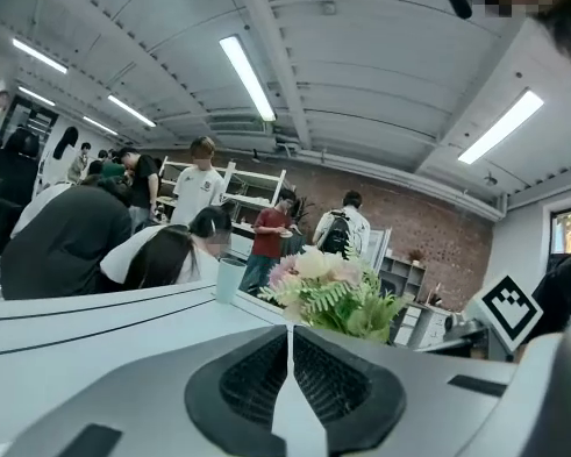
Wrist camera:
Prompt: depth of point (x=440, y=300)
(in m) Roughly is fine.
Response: 2.1 metres

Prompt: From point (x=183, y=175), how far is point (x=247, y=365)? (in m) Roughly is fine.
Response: 1.9 metres

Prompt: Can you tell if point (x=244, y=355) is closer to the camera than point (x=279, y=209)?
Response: yep

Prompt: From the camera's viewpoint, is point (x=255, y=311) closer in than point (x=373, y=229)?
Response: yep

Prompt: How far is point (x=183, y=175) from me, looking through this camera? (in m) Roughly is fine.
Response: 1.6 metres

